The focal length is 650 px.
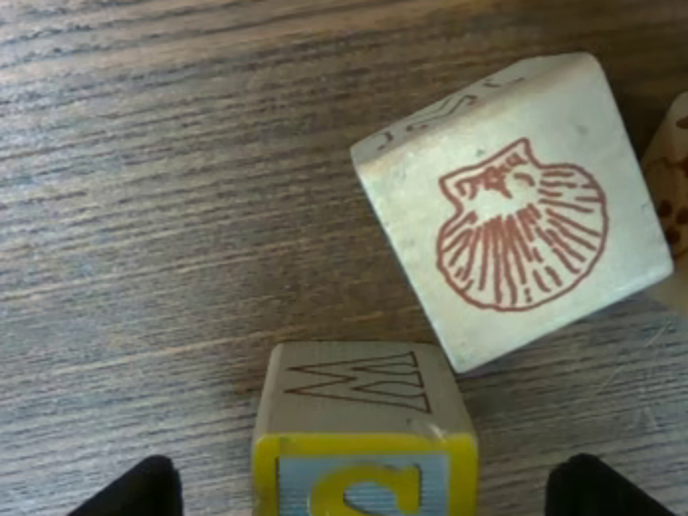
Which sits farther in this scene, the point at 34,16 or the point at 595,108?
the point at 34,16

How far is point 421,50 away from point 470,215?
3.6 centimetres

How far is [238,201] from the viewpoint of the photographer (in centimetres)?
10.5

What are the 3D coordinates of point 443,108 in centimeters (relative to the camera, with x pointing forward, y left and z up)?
(8.7, -1.4, 2.0)

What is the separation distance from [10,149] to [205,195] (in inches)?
1.20

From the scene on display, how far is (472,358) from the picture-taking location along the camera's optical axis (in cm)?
8.0

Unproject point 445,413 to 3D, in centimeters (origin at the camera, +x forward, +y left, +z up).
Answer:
(8.7, -1.4, -2.1)

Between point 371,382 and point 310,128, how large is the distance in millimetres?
40

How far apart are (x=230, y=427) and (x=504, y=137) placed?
0.072 m

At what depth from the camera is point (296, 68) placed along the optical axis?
3.92 inches

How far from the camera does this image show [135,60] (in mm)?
100

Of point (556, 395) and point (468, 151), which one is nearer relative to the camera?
point (468, 151)

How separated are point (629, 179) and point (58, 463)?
0.346ft

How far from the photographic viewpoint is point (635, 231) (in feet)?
0.247

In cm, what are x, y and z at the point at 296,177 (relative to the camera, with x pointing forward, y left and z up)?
(10.4, 0.7, 1.3)

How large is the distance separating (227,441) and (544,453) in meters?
0.058

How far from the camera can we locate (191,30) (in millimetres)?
98

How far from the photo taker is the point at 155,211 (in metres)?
0.105

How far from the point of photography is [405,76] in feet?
0.327

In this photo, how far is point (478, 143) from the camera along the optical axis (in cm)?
7.3

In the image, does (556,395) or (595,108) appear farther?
(556,395)
